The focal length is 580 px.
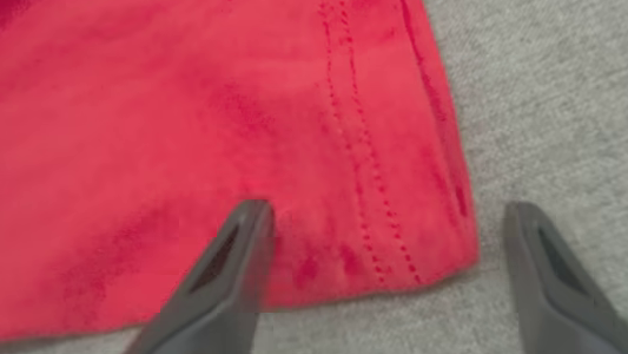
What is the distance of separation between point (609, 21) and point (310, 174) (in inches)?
2.51

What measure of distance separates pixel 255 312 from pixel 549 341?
45mm

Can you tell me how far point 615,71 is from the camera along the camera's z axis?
9.9 cm

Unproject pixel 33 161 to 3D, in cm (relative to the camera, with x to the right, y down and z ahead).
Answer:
(-6.7, -0.4, 14.7)

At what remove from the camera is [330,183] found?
0.110m

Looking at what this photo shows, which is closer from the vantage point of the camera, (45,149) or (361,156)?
(361,156)

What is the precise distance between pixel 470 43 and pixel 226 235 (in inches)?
2.41

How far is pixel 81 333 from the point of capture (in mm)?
124

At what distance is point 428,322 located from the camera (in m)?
0.094

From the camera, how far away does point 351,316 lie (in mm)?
100

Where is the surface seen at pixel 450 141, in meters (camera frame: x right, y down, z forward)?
(0.025, -0.007, 0.105)

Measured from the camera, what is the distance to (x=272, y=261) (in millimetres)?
108

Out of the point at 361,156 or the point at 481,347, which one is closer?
the point at 481,347

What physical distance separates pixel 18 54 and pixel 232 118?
0.263 ft

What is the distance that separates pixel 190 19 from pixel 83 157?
0.139 ft

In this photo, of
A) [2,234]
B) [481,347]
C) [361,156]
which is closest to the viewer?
[481,347]

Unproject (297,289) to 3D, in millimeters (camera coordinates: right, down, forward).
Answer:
(-3, 20, 106)

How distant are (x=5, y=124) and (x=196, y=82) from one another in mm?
58

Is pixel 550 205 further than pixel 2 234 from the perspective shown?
No

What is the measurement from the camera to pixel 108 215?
0.127 meters

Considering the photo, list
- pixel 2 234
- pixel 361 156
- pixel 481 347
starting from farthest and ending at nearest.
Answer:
pixel 2 234
pixel 361 156
pixel 481 347

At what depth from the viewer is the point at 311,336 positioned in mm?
101

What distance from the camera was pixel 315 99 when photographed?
4.73 inches
